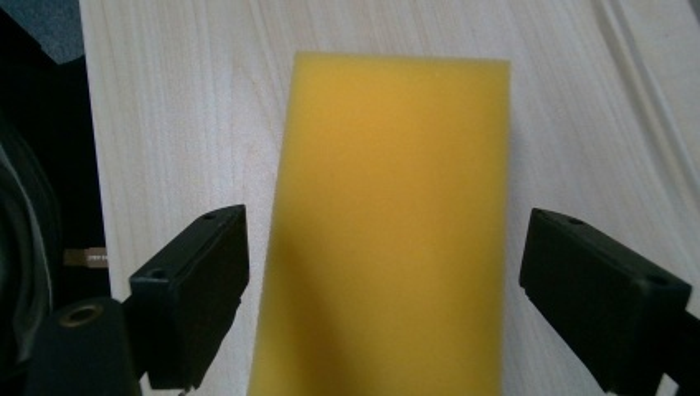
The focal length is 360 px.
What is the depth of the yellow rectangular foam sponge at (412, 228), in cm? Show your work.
Real size ≈ 6.8 cm
Endpoints: (273, 224), (504, 231)
Apparent size = √((504 - 273)² + (231 - 224)²) = 231 px
Distance = focal length × real size / apparent size = 360 × 6.8 / 231 = 10.6 cm
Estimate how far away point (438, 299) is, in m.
0.101
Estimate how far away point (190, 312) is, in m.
0.066
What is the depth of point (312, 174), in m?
0.110
